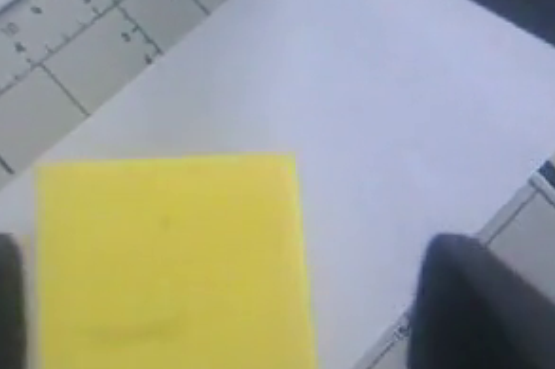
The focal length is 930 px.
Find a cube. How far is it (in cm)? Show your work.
Position in the image: (177, 292)
Edge pixels: (37, 305), (309, 286)
Size in pixels = sqrt((309 - 37)**2 + (305 - 286)**2) = 273 px
Actual size ~ 6.1 cm
Depth = focal length * actual size / size in pixels = 930 * 6.1 / 273 = 20.8 cm
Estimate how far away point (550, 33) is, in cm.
24.2
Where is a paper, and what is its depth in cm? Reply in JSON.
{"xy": [394, 87], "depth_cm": 28.9}
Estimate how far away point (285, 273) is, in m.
0.213
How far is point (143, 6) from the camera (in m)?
0.284
